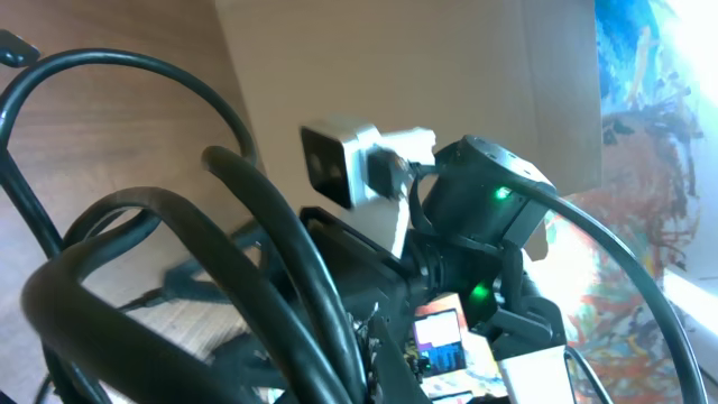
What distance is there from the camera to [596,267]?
8.020 ft

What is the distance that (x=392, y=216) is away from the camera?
0.20 metres

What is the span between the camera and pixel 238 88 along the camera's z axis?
2.763 ft

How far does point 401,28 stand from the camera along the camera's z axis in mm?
785

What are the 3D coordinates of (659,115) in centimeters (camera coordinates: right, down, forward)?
(173.9, -51.2, 209.2)

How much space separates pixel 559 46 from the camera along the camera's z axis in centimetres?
76.7

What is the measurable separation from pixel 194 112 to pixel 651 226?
8.873 ft

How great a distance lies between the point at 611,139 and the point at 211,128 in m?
2.34

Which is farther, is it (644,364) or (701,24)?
(644,364)

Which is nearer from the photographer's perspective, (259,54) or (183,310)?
(183,310)

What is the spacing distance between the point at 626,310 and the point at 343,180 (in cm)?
305.8

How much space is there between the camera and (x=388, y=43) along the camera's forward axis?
0.79 meters

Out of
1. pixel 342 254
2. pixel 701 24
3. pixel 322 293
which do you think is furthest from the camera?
pixel 701 24

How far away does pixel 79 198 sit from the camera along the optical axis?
15.23 inches

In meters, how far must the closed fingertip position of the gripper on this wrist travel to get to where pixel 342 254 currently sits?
0.10

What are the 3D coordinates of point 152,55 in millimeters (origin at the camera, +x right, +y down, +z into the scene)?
(-319, -227, 554)

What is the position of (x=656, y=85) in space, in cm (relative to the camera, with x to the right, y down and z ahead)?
(169.2, -66.8, 205.0)

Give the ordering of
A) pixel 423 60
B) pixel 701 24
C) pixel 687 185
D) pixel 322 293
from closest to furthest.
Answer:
pixel 322 293, pixel 423 60, pixel 701 24, pixel 687 185

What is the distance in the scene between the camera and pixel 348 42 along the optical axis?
2.624ft

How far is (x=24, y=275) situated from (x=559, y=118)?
925 mm

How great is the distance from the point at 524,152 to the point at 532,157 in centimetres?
2.3

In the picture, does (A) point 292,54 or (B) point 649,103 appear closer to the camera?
(A) point 292,54

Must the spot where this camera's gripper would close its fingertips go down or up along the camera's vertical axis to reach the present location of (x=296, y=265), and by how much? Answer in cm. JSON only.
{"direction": "up", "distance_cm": 2.1}

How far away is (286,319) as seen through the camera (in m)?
0.06

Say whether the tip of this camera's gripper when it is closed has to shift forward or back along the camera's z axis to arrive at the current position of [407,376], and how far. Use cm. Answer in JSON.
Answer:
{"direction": "back", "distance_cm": 3.2}

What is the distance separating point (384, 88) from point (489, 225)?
644 mm

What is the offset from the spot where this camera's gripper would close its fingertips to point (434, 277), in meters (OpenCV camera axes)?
(0.050, 0.016, 0.146)
